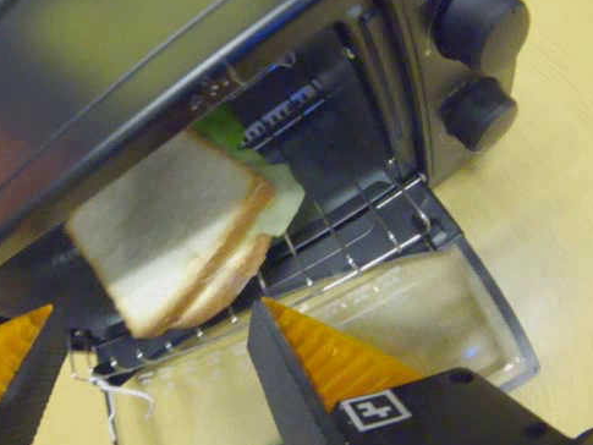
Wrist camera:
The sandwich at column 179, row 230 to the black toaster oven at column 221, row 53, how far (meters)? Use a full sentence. From the sandwich at column 179, row 230 to the black toaster oven at column 221, row 53 it is 0.101 m.
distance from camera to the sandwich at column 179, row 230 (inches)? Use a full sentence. The z-distance from the camera to the sandwich at column 179, row 230 is 6.4 in.
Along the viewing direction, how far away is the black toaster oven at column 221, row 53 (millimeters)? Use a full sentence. The black toaster oven at column 221, row 53 is at a depth of 82 mm.
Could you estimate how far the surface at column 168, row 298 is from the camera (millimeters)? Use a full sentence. The estimated depth of the surface at column 168, row 298 from the camera is 163 mm.
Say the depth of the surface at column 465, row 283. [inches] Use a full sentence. The camera is separated from the surface at column 465, row 283 by 8.5 in.
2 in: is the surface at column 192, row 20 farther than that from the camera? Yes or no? Yes.
